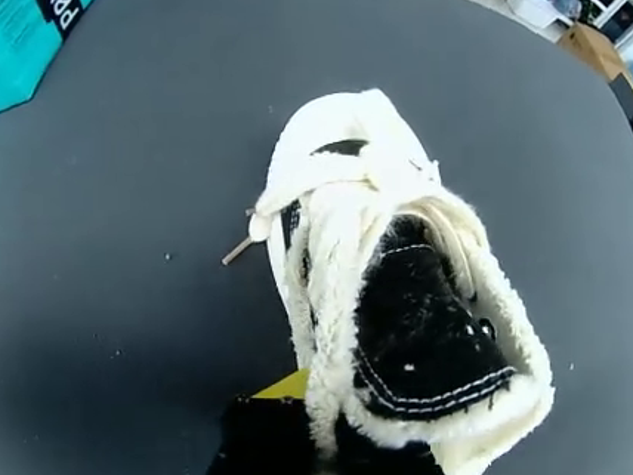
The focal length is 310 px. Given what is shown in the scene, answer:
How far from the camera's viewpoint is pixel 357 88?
8.43 inches

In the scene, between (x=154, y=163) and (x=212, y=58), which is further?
(x=212, y=58)

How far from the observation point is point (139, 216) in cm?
17.1

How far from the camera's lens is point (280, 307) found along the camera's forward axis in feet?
0.548

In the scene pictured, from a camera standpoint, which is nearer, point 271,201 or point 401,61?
point 271,201

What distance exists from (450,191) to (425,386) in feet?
0.545

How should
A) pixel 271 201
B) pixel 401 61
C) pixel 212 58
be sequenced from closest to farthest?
1. pixel 271 201
2. pixel 212 58
3. pixel 401 61

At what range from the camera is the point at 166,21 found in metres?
0.220

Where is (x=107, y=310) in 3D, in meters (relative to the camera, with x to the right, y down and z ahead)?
(-0.126, 0.042, 0.154)

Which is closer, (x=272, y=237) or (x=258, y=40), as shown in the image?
(x=272, y=237)

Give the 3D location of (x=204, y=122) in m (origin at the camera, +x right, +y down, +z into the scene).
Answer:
(-0.076, -0.079, 0.192)

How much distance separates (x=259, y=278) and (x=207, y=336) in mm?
44

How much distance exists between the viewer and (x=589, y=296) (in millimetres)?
196

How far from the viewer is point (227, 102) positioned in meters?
0.198

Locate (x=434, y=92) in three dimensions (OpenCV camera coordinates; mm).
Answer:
(95, -120, 224)

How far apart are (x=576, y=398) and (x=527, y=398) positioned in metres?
0.219

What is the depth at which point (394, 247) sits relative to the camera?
3.82 inches

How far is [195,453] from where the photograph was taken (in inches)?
5.42

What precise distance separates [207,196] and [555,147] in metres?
0.313

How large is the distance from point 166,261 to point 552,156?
33.2 centimetres

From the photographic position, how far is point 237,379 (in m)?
0.153

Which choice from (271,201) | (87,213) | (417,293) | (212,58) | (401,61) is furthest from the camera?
(401,61)

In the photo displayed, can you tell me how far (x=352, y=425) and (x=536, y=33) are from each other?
21.35 inches
